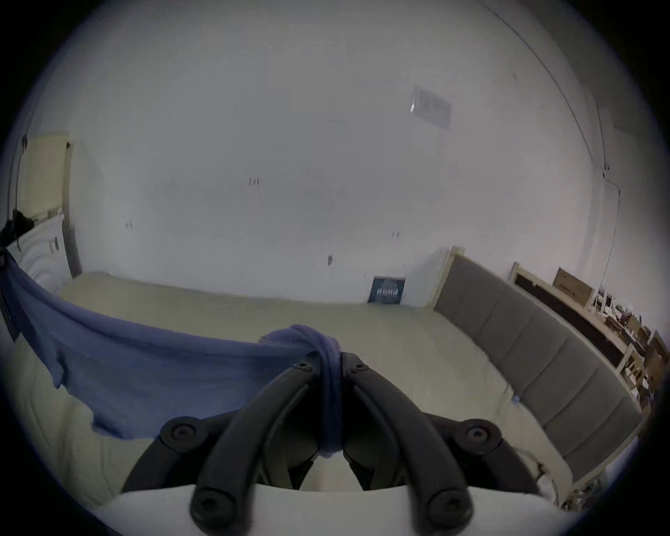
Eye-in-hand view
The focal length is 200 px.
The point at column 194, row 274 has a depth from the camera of 0.723 m.
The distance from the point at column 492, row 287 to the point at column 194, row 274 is 1.228 m.
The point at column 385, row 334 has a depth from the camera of 0.697 m.
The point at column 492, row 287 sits 0.614 m from the camera.
